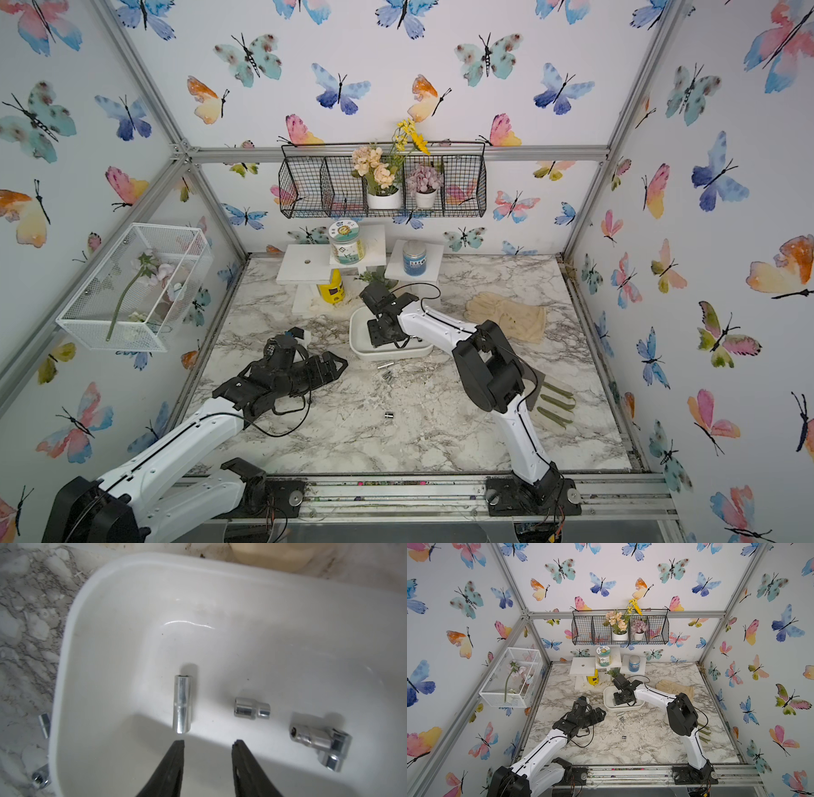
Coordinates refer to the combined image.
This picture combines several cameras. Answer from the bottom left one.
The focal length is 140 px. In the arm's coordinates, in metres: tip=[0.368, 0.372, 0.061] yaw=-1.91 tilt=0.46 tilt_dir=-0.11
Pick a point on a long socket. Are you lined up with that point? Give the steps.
Long socket: pixel (182, 703)
Going straight down, the gripper lands at: (209, 724)
Gap right in the image ≈ -0.026 m
Gap up in the image ≈ 0.019 m
Image right, in the arm's axes = (cos(yaw), sin(yaw)) = (cos(-1.91), sin(-1.91)) = (-0.333, -0.943)
Image up, in the arm's axes = (-sin(yaw), cos(yaw)) = (0.943, -0.333)
Move = gap right · image right + gap up · image up = -0.026 · (-0.333, -0.943) + 0.019 · (0.943, -0.333) = (0.027, 0.018) m
Target = tip + move = (0.368, 0.372) + (0.027, 0.018) = (0.395, 0.390) m
Length of the move = √(0.027² + 0.018²) = 0.032 m
Lined up (within 0.02 m)? 0.032 ≥ 0.02, so no
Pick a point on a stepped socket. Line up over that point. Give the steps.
Stepped socket: pixel (252, 708)
Going straight down, the gripper lands at: (209, 724)
Gap right in the image ≈ 0.037 m
Gap up in the image ≈ 0.019 m
Image right, in the arm's axes = (cos(yaw), sin(yaw)) = (cos(-1.91), sin(-1.91)) = (-0.333, -0.943)
Image up, in the arm's axes = (-sin(yaw), cos(yaw)) = (0.943, -0.333)
Move = gap right · image right + gap up · image up = 0.037 · (-0.333, -0.943) + 0.019 · (0.943, -0.333) = (0.006, -0.041) m
Target = tip + move = (0.368, 0.372) + (0.006, -0.041) = (0.374, 0.331) m
Length of the move = √(0.006² + (-0.041)²) = 0.041 m
Already lined up (within 0.02 m)? 0.041 ≥ 0.02, so no
